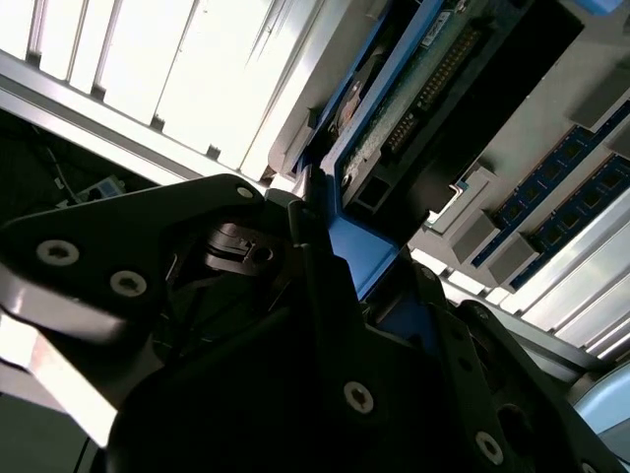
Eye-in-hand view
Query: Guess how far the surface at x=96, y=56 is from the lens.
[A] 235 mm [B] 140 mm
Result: [A]
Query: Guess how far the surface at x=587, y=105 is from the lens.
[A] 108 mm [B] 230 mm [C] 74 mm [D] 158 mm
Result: [B]
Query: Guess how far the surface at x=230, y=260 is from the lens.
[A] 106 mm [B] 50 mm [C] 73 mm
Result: [A]
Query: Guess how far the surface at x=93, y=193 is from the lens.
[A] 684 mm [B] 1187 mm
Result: [B]
